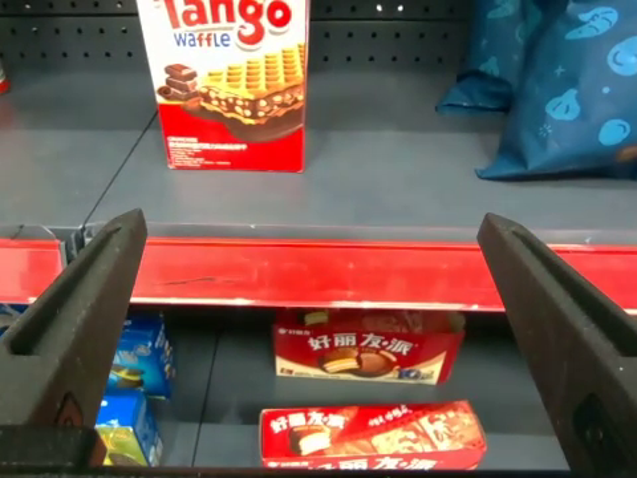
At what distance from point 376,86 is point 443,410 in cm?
37.7

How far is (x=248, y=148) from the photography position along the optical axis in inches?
12.44

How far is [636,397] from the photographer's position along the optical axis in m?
0.07

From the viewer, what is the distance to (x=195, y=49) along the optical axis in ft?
0.89

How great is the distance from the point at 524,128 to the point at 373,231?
0.13m

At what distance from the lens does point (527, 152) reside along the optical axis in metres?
0.30

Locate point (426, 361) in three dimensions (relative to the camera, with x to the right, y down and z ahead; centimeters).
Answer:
(15.6, 17.8, 64.3)

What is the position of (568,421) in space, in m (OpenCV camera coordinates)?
(0.049, 0.036, 0.089)

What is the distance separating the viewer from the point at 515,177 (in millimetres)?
311

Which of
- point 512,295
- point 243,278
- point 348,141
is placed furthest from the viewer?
point 348,141

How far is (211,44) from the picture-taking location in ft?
0.89

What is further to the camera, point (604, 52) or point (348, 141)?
point (348, 141)

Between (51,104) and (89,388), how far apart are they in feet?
1.41

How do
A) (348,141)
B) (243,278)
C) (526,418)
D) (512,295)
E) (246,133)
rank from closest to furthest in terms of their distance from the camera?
1. (512,295)
2. (243,278)
3. (246,133)
4. (348,141)
5. (526,418)

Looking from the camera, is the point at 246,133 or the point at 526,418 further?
the point at 526,418

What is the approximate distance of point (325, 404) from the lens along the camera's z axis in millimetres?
631

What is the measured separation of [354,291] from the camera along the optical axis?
0.27 metres

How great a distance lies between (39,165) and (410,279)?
0.29m

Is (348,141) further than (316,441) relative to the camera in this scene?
No

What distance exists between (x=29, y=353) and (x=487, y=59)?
1.351ft

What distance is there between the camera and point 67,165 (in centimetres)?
31.8

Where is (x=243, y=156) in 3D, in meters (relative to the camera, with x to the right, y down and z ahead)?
(-0.056, -0.062, 0.319)

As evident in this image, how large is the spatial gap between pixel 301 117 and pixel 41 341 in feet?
0.85
